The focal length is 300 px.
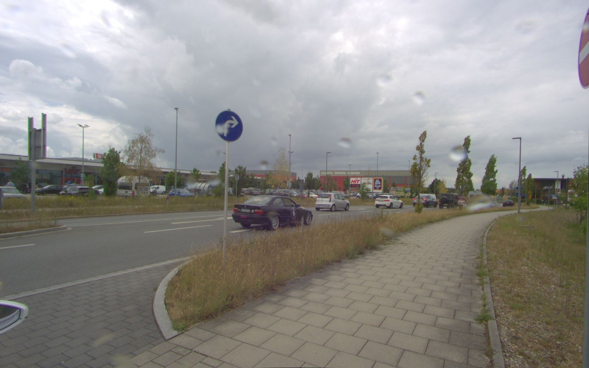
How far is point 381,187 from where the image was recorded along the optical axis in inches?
2311

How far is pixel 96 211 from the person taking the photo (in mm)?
16365

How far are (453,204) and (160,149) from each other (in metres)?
29.0

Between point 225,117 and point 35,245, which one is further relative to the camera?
point 35,245

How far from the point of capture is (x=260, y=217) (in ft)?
37.2

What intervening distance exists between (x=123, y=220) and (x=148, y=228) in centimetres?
385

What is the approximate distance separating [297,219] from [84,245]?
245 inches

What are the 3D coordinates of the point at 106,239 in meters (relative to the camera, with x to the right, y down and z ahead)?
(-5.48, 1.40, 8.75)

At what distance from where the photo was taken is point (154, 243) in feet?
27.8

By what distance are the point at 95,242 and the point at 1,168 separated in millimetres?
66374

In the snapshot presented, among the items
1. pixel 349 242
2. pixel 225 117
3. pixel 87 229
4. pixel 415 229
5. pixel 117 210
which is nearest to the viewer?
pixel 225 117

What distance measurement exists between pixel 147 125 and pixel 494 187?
39191 millimetres

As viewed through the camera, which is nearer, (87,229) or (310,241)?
(310,241)

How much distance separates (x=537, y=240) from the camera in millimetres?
11304

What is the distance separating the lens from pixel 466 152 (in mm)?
29687

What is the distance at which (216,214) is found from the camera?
17897 mm

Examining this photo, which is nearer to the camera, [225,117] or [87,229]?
[225,117]

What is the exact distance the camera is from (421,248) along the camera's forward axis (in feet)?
27.4

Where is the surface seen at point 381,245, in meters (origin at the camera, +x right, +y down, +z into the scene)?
(2.40, 1.50, 8.36)

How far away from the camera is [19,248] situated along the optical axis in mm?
7186

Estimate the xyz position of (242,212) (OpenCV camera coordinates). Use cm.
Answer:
(-205, 84, 1173)

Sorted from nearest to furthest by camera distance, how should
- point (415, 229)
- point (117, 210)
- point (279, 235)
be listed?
point (279, 235) < point (415, 229) < point (117, 210)

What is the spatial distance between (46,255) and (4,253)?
94 centimetres
